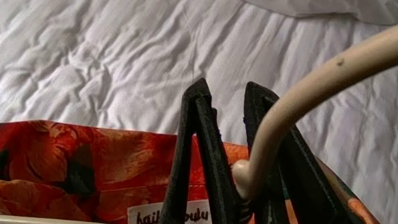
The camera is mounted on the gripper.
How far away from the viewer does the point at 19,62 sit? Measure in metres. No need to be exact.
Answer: roughly 0.77 metres
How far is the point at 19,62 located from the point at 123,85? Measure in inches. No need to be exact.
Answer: roughly 7 inches
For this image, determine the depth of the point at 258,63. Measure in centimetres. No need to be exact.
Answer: roughly 87 centimetres
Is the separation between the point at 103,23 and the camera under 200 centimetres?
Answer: yes
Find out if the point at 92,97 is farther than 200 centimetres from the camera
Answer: no
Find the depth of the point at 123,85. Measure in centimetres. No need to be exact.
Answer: roughly 78 centimetres
